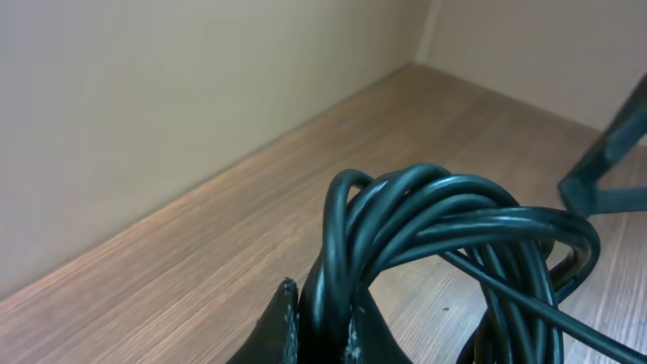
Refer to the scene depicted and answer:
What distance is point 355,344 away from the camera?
0.06m

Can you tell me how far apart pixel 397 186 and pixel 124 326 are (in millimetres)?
368

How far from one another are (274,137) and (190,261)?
10.32 inches

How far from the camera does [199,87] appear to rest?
0.42 meters

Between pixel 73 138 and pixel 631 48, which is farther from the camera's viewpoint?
pixel 631 48

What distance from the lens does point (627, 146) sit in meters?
0.14

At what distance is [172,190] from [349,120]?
346mm

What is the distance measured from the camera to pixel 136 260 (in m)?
0.40

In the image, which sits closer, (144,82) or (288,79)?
(144,82)

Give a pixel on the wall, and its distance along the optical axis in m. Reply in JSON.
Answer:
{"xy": [152, 111], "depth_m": 0.386}

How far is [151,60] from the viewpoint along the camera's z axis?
35.6cm

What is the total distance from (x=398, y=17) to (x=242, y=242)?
0.57m

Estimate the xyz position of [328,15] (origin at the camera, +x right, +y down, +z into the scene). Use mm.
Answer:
(6, -272, 530)

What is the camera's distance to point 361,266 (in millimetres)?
92

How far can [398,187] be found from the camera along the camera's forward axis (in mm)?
103

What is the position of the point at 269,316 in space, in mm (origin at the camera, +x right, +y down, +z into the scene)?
(-12, 29, 70)

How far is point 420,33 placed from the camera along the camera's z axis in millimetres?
800

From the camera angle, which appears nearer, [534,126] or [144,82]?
[144,82]
